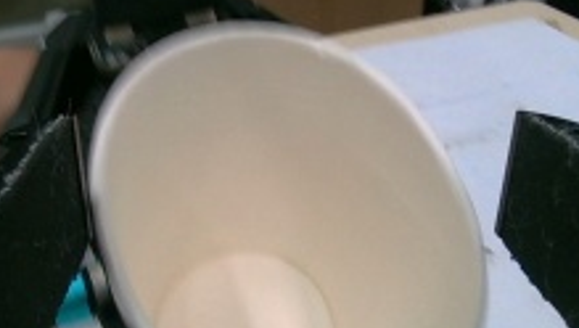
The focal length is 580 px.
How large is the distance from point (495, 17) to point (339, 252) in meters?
0.568

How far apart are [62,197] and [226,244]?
82 millimetres

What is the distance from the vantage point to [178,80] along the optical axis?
0.143 m

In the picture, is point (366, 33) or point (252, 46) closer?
point (252, 46)

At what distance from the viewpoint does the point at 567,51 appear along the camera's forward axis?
570 millimetres

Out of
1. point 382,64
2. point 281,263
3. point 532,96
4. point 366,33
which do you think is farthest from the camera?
point 366,33

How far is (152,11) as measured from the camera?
179mm

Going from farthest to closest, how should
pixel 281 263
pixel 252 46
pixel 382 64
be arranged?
pixel 382 64 > pixel 281 263 > pixel 252 46

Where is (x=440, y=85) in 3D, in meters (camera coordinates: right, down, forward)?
(0.134, -0.070, 0.528)

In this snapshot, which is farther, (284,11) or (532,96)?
(284,11)

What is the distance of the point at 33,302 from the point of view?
0.078 meters

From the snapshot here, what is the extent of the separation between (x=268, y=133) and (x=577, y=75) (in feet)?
1.490

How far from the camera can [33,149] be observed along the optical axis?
0.272 feet

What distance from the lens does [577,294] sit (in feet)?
0.304

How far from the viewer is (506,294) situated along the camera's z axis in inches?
12.62

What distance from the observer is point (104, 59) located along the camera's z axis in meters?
0.179

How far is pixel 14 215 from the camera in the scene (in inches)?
2.90

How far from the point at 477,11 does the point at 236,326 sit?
0.605 meters

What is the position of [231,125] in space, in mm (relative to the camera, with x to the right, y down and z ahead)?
(-16, -10, 157)

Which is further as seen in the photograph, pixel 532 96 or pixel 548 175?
pixel 532 96

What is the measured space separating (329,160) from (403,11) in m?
2.010

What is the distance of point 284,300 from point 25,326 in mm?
96

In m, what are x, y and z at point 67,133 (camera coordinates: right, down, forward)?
(-0.038, -0.005, 0.095)
